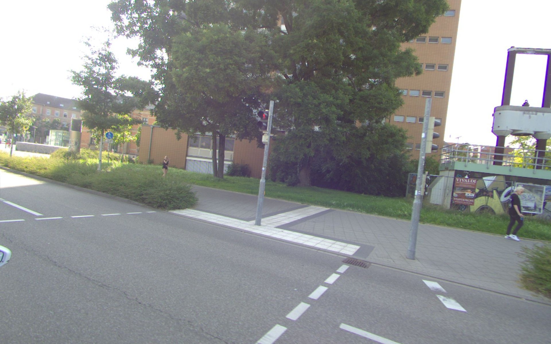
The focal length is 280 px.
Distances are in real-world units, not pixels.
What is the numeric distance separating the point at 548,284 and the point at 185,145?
32.3 m

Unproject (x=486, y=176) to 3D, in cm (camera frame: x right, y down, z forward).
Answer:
(1017, -15, 1374)

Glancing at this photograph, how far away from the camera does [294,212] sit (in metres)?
11.0

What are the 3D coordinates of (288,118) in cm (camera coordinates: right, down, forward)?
(65, -311, 1504)

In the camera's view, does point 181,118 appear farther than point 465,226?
Yes

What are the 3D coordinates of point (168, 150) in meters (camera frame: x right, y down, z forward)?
(-12.65, -3.27, 33.24)

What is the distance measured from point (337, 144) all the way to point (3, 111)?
20.3 meters

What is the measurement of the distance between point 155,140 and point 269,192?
76.1 feet

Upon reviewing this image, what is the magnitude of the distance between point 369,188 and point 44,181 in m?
19.9

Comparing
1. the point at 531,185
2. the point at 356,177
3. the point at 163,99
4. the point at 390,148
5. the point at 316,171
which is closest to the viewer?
the point at 531,185

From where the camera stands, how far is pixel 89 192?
11.0 m

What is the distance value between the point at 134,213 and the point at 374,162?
1790 centimetres

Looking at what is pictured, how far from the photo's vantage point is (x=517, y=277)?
5.80 m

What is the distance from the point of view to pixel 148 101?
1735 cm

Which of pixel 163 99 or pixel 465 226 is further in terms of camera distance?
pixel 163 99

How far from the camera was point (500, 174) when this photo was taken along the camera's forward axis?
13572mm

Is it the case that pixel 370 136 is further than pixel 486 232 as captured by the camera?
Yes

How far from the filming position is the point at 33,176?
1397 centimetres

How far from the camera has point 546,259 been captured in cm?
465

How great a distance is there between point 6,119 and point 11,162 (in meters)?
3.13

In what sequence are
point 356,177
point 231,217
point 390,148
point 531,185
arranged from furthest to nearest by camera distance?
point 356,177 → point 390,148 → point 531,185 → point 231,217

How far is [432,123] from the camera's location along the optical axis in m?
6.41

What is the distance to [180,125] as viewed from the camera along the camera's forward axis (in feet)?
63.7
